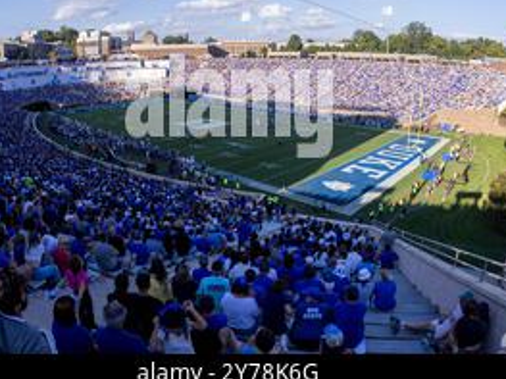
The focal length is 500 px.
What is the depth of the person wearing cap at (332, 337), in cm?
383.3
